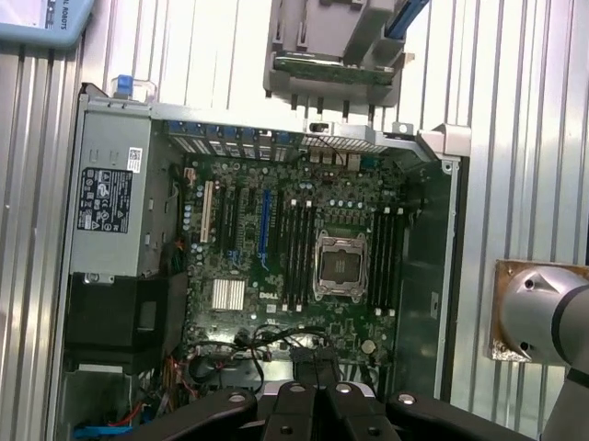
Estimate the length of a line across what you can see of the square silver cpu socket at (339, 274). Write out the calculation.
Physical size ≈ 8.3 cm
Opposite edges: (338, 295), (342, 238)
Size in the image = √((342 − 338)² + (295 − 238)²) = 57 px
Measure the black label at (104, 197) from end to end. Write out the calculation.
Physical size ≈ 6.3 cm
Opposite edges: (102, 230), (107, 169)
Size in the image = √((107 − 102)² + (230 − 169)²) = 61 px
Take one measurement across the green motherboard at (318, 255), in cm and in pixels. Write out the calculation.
Physical size ≈ 30.5 cm
Opposite edges: (190, 253), (399, 257)
Size in the image = √((399 − 190)² + (257 − 253)²) = 209 px
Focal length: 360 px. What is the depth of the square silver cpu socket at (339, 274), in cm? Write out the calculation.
Depth = focal length × physical size ÷ size in the image = 360 × 8.3 ÷ 57 = 52.4 cm
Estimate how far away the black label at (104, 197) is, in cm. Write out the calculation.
Depth = focal length × physical size ÷ size in the image = 360 × 6.3 ÷ 61 = 37.2 cm
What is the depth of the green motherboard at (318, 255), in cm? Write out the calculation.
Depth = focal length × physical size ÷ size in the image = 360 × 30.5 ÷ 209 = 52.5 cm
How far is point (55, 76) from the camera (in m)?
0.527
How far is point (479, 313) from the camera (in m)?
0.570
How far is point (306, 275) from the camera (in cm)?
52.6
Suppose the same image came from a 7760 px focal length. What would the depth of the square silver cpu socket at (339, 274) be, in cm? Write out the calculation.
Depth = focal length × physical size ÷ size in the image = 7760 × 8.3 ÷ 57 = 1130.0 cm
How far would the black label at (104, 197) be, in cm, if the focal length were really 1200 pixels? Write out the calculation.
Depth = focal length × physical size ÷ size in the image = 1200 × 6.3 ÷ 61 = 123.9 cm
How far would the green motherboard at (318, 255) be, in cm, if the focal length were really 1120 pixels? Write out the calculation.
Depth = focal length × physical size ÷ size in the image = 1120 × 30.5 ÷ 209 = 163.4 cm
